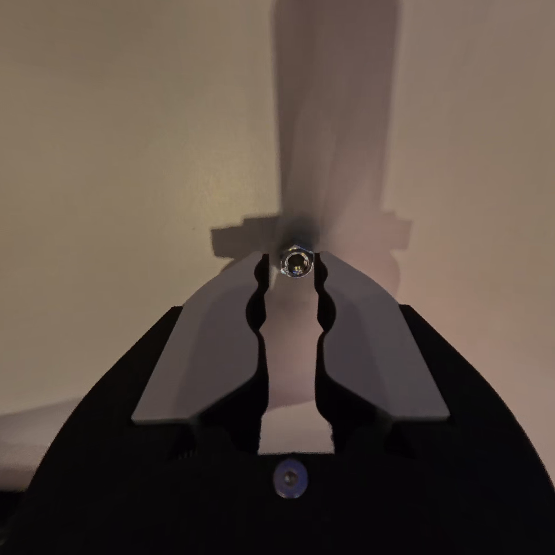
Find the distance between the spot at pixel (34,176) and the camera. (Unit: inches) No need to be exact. Roughly 5 inches.
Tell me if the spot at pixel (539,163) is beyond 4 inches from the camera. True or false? True
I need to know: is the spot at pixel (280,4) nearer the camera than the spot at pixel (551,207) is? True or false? True
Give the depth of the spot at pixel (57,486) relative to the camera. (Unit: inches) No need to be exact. 2 inches.
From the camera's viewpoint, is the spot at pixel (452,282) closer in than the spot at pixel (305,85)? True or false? False
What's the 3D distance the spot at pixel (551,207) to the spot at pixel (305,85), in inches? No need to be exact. roughly 5 inches
